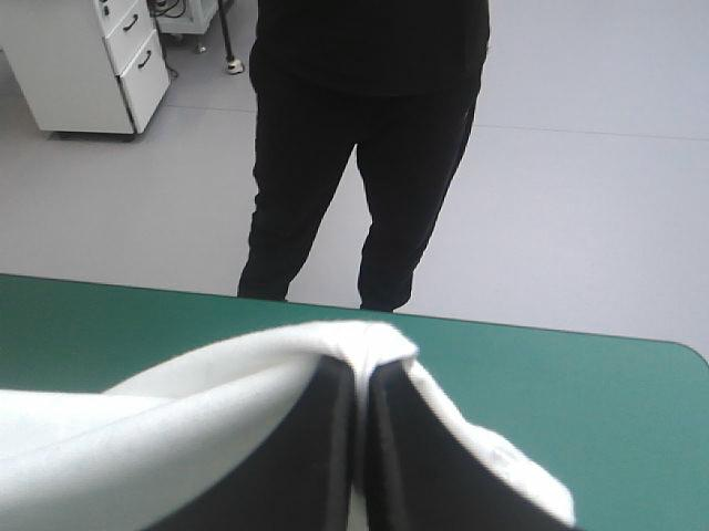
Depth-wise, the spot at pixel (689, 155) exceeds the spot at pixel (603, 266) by 33 cm.
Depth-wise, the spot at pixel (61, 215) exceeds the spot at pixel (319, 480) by 155 cm.
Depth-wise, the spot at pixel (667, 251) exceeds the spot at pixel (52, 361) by 88 cm.
